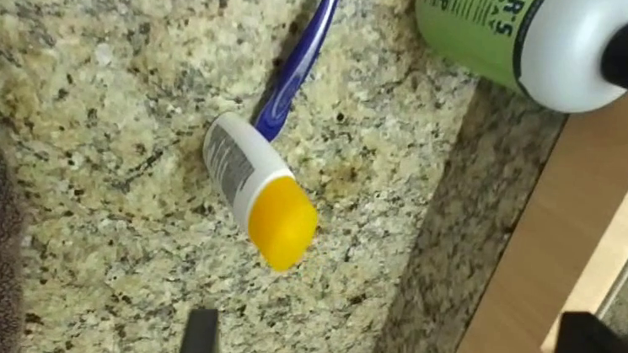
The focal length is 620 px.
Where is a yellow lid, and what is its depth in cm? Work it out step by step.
Position in the image: (284, 218)
Opposite edges: (259, 194), (305, 251)
Size in the image = √((305 - 259)² + (251 - 194)²) = 73 px
Actual size ≈ 3.4 cm
Depth = focal length · actual size / size in the image = 620 · 3.4 / 73 = 28.9 cm
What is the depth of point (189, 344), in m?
0.135
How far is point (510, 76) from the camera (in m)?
0.292
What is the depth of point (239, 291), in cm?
44.0
